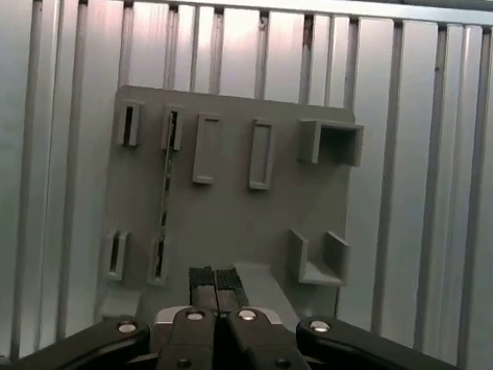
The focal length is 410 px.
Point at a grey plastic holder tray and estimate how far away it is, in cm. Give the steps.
Pixel: (255, 202)
Opposite edges: (106, 200), (344, 226)
Size in the image = sqrt((344 - 106)^2 + (226 - 200)^2) = 239 px
Actual size ≈ 20.6 cm
Distance = focal length * actual size / size in the image = 410 * 20.6 / 239 = 35.3 cm
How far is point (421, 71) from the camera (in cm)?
36.1
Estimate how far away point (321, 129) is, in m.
0.344
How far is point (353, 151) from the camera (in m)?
0.318
